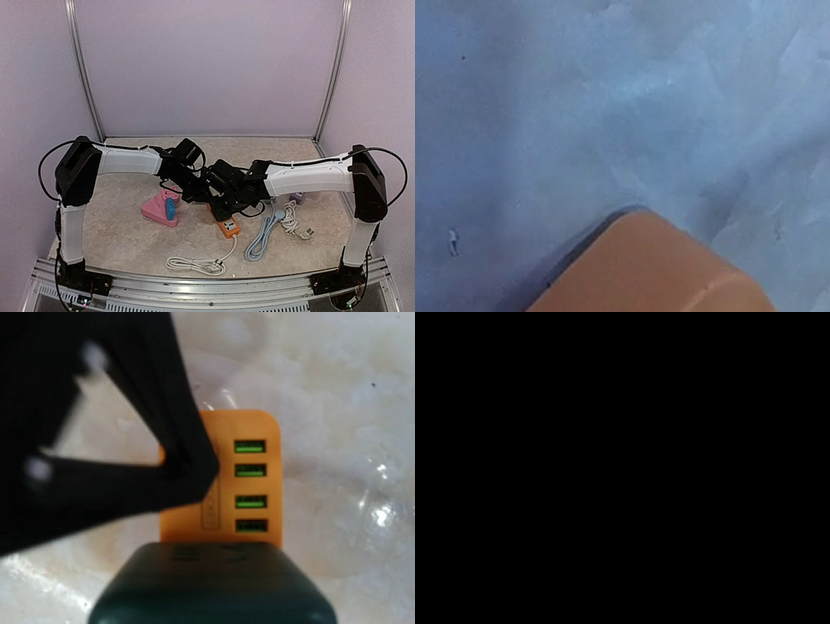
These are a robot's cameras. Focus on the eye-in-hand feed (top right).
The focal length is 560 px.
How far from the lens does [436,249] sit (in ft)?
0.334

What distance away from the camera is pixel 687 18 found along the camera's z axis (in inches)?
4.66

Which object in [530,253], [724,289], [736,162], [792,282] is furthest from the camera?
[792,282]

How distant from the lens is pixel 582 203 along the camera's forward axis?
11.6cm

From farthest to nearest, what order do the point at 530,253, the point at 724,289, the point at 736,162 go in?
1. the point at 736,162
2. the point at 530,253
3. the point at 724,289

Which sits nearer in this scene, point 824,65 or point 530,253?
point 530,253

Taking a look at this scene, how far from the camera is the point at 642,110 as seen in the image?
0.118 m

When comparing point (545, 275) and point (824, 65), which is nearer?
point (545, 275)

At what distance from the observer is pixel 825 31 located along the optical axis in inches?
5.52

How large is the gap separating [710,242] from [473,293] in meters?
0.060

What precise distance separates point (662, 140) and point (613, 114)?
0.54 inches

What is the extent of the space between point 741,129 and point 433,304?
8.1 centimetres

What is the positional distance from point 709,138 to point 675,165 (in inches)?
0.41

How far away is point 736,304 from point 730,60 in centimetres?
5.9

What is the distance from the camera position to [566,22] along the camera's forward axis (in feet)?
0.347

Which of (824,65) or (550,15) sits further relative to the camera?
(824,65)

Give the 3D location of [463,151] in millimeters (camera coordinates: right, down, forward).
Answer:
(-29, -1, 101)

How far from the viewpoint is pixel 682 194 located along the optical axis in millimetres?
128

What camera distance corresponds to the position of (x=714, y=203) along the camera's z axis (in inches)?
5.28

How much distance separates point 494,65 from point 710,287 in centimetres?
5.5

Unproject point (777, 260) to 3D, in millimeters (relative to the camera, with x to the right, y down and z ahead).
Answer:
(43, 29, 150)

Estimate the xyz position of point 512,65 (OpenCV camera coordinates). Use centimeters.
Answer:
(-2.1, -1.7, 10.2)

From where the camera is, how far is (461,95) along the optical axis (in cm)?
9.9
